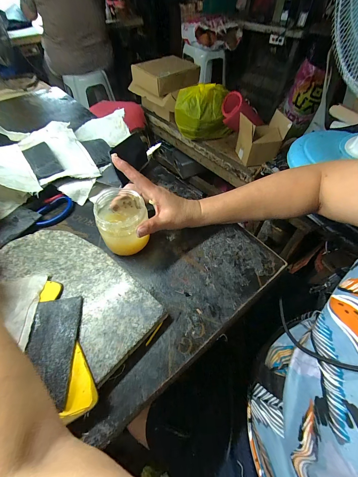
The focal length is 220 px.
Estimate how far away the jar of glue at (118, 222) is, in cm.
33.9
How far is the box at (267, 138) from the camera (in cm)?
88.4
